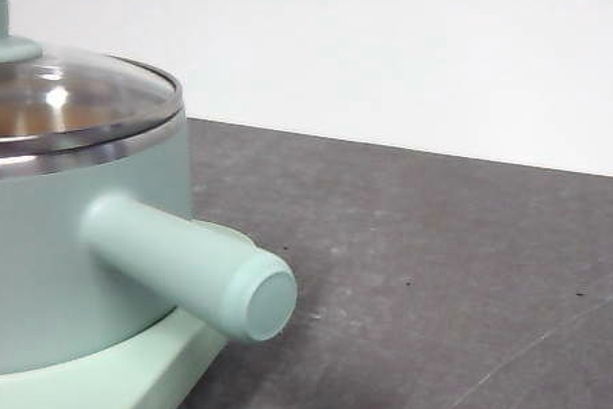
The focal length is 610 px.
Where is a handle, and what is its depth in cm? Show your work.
Pixel: (209, 268)
Edges: (168, 297), (211, 225)
Span in pixels = √((211 − 168)² + (297 − 225)²) = 84 px
Real span ≈ 2.9 cm
Distance from the camera = focal length × real span ÷ span in pixels = 610 × 2.9 ÷ 84 = 21.1 cm
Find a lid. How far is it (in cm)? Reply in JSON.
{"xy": [22, 96], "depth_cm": 25.4}
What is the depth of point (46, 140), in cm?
21.0
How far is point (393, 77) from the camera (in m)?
0.690
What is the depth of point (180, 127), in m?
0.267
